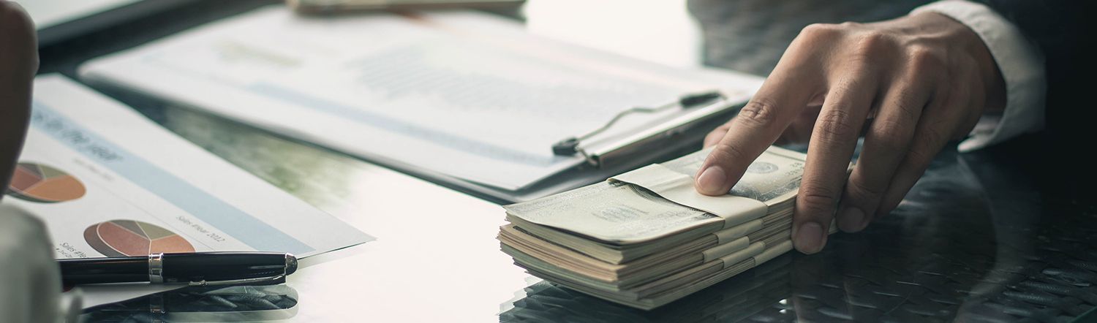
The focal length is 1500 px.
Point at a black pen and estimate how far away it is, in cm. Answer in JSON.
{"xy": [182, 270], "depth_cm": 58.5}
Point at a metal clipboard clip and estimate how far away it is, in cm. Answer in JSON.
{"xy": [642, 135], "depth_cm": 73.2}
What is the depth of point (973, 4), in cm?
76.2
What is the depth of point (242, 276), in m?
0.588
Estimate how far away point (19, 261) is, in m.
0.441
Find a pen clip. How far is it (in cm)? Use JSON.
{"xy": [243, 281], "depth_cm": 59.0}
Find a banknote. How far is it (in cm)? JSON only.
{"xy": [654, 208], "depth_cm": 59.0}
